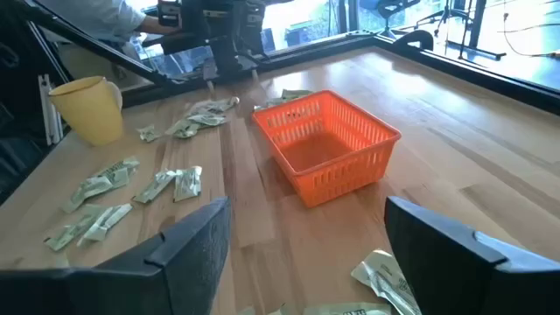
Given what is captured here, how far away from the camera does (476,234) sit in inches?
2.87

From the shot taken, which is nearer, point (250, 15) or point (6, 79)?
point (250, 15)

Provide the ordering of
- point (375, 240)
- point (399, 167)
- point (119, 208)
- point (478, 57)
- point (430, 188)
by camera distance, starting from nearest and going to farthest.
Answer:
point (375, 240)
point (430, 188)
point (399, 167)
point (119, 208)
point (478, 57)

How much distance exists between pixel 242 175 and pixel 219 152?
0.247ft

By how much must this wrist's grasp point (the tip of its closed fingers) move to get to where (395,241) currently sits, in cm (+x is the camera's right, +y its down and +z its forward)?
(2.8, 1.0, -1.2)

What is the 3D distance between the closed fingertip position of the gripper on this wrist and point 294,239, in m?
0.159

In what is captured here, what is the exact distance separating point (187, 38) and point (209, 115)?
5.75 inches

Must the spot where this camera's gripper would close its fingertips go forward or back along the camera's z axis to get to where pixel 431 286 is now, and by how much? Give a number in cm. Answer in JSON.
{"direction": "back", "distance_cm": 3.1}

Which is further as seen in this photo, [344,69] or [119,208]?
[344,69]

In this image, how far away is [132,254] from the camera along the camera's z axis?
0.209ft

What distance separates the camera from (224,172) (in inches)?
14.40

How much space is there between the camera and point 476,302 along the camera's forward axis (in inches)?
2.47

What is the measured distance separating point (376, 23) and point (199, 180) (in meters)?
3.280

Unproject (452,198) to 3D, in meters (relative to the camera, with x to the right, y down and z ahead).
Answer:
(0.158, 0.037, 0.265)

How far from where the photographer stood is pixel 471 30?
106.72 inches

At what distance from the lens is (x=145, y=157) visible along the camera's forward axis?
438mm

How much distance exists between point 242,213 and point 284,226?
51 mm

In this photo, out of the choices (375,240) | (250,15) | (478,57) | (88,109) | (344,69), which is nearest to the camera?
(375,240)

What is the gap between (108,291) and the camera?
0.043 m

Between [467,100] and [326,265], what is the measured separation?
339 millimetres

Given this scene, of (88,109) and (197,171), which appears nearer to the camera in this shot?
(197,171)

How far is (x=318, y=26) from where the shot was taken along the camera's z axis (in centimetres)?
299.1

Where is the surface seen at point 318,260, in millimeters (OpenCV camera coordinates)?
(28, 85, 236)

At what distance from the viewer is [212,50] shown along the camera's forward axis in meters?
0.604

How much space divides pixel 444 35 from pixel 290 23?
5.170 ft

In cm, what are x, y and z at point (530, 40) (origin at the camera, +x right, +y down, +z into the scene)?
(214.9, -102.8, 245.5)

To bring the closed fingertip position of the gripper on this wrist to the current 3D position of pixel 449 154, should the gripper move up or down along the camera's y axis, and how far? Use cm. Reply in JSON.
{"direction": "up", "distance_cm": 2.3}
